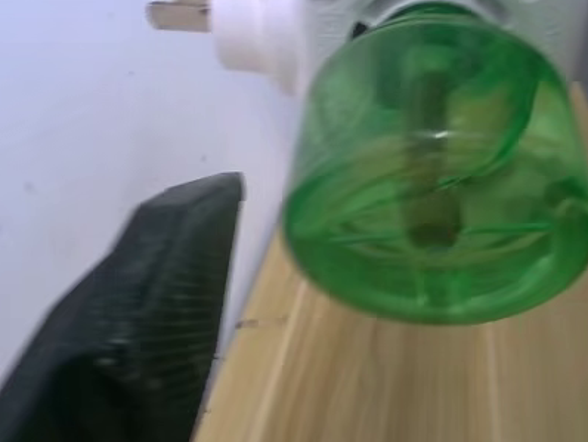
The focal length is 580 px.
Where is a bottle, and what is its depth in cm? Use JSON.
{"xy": [441, 203], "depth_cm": 9.0}
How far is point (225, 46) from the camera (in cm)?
12.2
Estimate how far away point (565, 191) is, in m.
0.089
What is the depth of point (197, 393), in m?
0.075
